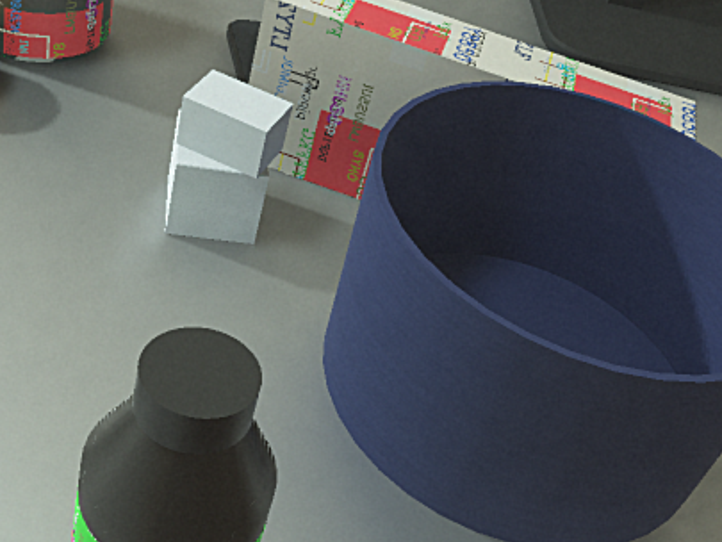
[request] The block @ (234, 123) vs point (500, 478), which is nearer the lens?
1: the block @ (234, 123) 2: point (500, 478)
[reply] 2
[request] Which of these is closer to the viewer: point (378, 145) or the bottle @ (168, 523)?
1: point (378, 145) 2: the bottle @ (168, 523)
[reply] 2
[request] Distance of the pot @ (596, 279) from camera < 30 centimetres?
1: No 2: Yes
[reply] 1
[request] From point (122, 70), how far is the bottle @ (168, 523)?
1: 35.6 centimetres 2: 19.0 centimetres 3: 66.5 centimetres 4: 10.2 centimetres
[reply] 1
[request] does point (248, 369) sit further than 50 centimetres away from the lens
1: Yes 2: No
[reply] 2
[request] How far away from the viewer does point (542, 394) sit?
1: 35.0 centimetres 2: 20.1 centimetres
[reply] 1
